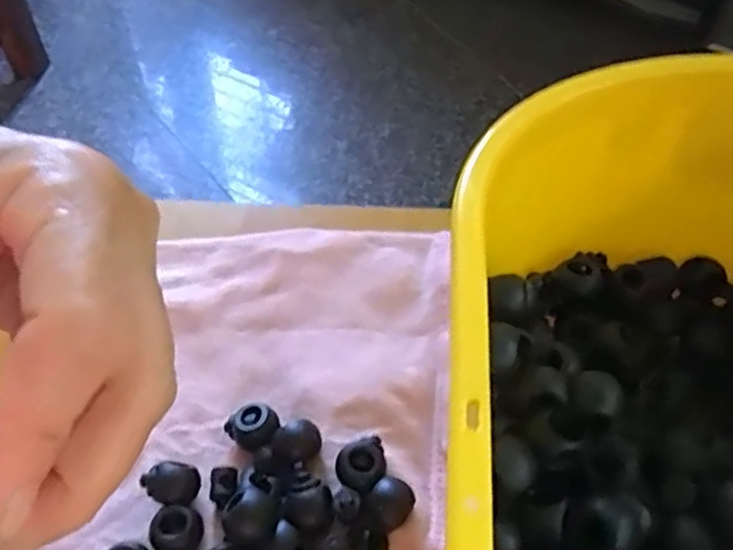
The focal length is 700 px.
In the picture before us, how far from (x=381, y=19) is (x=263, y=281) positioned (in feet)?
4.512

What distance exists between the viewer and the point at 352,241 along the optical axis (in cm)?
27.9

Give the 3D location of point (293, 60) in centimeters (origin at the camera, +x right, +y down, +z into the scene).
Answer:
(-13.7, -40.5, 131.3)

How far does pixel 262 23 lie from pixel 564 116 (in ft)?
4.270

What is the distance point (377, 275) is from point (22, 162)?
0.469 feet

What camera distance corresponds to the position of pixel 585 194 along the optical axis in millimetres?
218

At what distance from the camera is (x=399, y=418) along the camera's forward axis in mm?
232

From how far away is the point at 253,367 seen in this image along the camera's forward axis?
25.0cm

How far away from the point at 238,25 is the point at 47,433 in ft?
4.502

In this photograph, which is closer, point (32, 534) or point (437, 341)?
point (32, 534)

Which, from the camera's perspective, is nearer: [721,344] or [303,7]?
[721,344]

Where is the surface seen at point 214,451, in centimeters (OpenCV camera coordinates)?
(-5.1, 5.9, 23.2)

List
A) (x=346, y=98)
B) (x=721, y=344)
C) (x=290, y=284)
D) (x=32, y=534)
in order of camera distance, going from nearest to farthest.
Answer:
1. (x=32, y=534)
2. (x=721, y=344)
3. (x=290, y=284)
4. (x=346, y=98)

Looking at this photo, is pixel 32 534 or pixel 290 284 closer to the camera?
pixel 32 534

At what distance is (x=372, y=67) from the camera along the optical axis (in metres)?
1.303

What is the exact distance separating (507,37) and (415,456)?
119.3cm

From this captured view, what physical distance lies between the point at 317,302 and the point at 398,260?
0.123 feet

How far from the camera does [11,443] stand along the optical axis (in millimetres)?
135

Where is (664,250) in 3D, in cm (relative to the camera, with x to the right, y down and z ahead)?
(10.2, -0.9, 23.8)

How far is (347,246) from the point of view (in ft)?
0.908

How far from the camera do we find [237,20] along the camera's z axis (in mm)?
1401

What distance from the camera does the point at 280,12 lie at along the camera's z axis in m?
1.434

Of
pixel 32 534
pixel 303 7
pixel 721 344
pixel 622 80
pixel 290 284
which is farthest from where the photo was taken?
pixel 303 7
